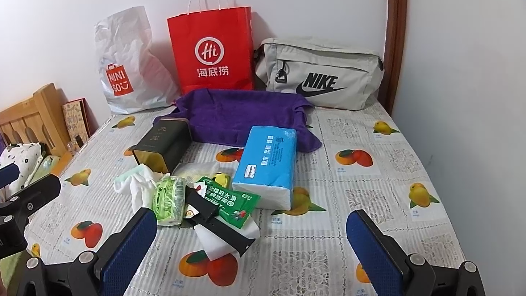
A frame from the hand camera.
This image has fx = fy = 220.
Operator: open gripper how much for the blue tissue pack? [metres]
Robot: 0.088
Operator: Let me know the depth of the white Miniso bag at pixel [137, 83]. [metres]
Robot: 0.569
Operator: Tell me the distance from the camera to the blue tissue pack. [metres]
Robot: 0.337
